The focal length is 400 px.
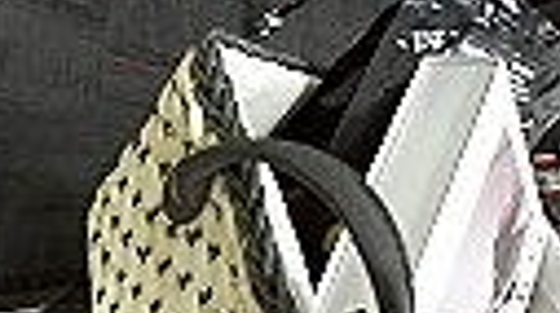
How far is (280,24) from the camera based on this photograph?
1360 mm

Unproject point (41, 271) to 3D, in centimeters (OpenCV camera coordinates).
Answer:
(-44.6, 21.6, 76.4)

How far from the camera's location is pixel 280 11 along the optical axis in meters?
1.30

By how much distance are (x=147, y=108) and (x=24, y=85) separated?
25.6 cm

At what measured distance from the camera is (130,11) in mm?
1034

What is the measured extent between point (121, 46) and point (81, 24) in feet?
0.31

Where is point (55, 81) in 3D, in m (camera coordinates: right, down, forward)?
(-0.479, -0.160, 0.873)

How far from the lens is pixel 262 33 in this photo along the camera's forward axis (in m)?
1.31

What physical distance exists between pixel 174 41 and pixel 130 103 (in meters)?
0.23

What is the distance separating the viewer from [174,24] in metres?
1.11

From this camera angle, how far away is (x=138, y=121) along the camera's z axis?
3.205 feet

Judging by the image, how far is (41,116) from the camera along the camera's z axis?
0.84 metres

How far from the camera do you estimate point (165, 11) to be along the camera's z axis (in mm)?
1100

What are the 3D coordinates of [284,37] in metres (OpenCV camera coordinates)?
(0.017, -0.418, 1.392)

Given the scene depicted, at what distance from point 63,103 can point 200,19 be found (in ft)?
1.56

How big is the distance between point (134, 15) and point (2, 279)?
671 millimetres

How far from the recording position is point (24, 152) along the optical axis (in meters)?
0.80

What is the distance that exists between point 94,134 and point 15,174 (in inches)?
6.76
